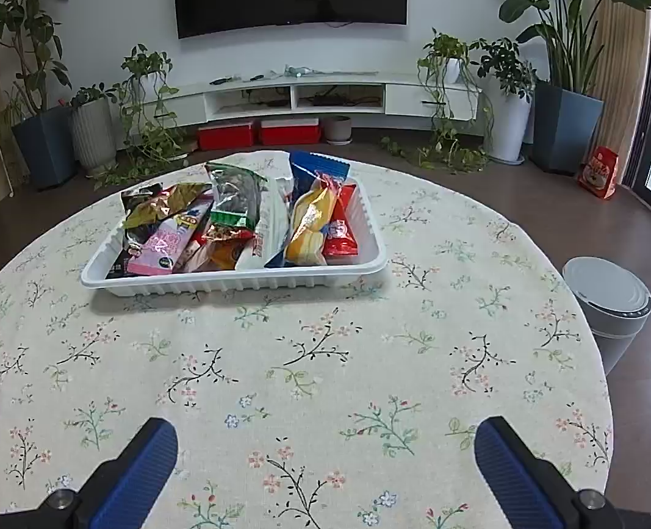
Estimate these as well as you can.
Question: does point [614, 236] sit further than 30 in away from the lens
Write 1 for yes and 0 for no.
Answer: 1

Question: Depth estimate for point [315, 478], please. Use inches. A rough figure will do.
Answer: ~7 in

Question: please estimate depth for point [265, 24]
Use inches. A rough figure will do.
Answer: ~73 in

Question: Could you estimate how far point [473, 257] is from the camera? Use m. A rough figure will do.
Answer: ~0.34 m

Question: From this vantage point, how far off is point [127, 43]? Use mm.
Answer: ~1809 mm

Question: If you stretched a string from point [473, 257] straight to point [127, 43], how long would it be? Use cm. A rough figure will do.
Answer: ~246 cm

